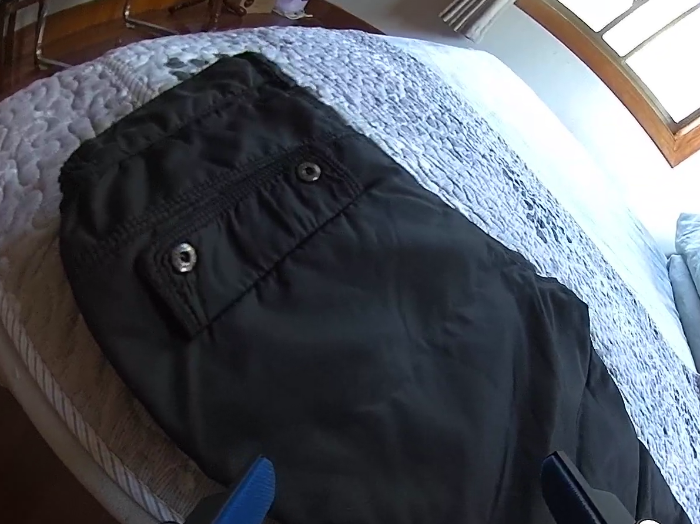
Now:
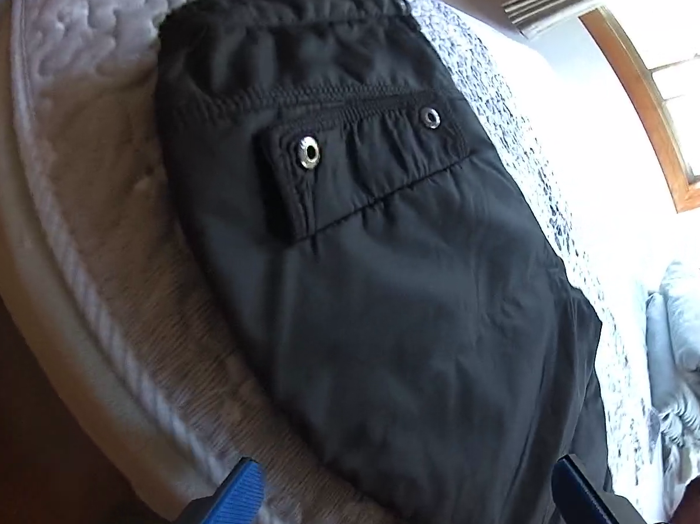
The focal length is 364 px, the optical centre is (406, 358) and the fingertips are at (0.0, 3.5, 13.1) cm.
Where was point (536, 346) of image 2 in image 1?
[498, 354]
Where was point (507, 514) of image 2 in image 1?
out of view
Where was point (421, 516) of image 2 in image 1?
out of view
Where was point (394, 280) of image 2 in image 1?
[300, 341]
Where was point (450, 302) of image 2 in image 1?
[371, 342]
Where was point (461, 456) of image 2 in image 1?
[414, 490]
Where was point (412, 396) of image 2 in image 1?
[344, 444]
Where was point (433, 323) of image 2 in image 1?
[351, 371]
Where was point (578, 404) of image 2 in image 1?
[571, 399]
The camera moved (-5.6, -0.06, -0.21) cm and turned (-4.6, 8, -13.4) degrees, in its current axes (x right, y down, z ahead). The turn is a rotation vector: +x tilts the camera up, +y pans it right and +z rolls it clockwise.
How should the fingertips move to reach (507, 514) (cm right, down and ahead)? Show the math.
Match in image 1: out of view, so can't triangulate
Estimated depth ≈ 18.3 cm
Right of the camera ≈ 5.6 cm
Down from the camera ≈ 8.7 cm
From the fingertips = (right, down, depth) - fingertips = (5.6, 8.7, 18.3) - (0.0, 3.5, 13.1) = (5.6, 5.2, 5.2) cm
Is that point where the fingertips would close? no
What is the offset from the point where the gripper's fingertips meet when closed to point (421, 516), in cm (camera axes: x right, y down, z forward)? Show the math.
Match in image 1: out of view, so can't triangulate
Estimated depth ≈ 14.6 cm
Right of the camera ≈ 0.6 cm
Down from the camera ≈ 6.8 cm
From the fingertips = (right, down, depth) - fingertips = (0.6, 6.8, 14.6) - (0.0, 3.5, 13.1) = (0.6, 3.3, 1.5) cm
Is that point where the fingertips would close? no
